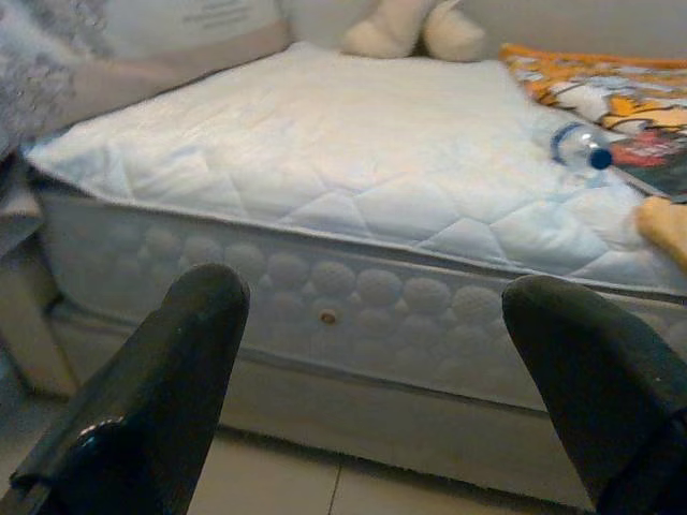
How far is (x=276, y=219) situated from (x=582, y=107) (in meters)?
0.668

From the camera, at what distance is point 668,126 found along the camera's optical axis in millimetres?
716

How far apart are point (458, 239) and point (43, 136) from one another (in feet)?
2.120

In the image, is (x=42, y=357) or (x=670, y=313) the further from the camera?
(x=42, y=357)

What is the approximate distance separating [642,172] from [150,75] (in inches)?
34.85

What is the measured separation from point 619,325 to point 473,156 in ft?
2.113

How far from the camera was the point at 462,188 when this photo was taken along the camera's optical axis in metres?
0.587

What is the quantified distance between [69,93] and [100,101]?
64mm

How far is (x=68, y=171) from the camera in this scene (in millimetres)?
635

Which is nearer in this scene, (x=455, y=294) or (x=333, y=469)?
(x=455, y=294)

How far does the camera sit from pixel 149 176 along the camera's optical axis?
0.618 m

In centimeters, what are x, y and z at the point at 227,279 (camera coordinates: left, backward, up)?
(2.5, -9.3, -0.5)

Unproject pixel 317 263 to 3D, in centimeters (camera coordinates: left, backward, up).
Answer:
(3.9, -58.4, -0.8)

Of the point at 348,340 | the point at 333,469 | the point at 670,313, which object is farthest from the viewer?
the point at 333,469

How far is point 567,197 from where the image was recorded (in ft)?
1.864

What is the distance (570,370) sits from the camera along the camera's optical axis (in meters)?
0.079

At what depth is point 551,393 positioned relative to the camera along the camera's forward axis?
0.280 ft

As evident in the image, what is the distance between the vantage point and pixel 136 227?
62.6 cm

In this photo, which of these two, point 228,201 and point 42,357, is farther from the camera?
point 42,357

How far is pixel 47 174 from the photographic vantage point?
2.089ft

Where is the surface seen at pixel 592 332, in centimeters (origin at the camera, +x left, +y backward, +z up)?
(-4.2, -7.4, -1.3)

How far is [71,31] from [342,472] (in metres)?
0.870

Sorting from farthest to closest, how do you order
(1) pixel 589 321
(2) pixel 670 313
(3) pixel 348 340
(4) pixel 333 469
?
(4) pixel 333 469 > (3) pixel 348 340 > (2) pixel 670 313 > (1) pixel 589 321
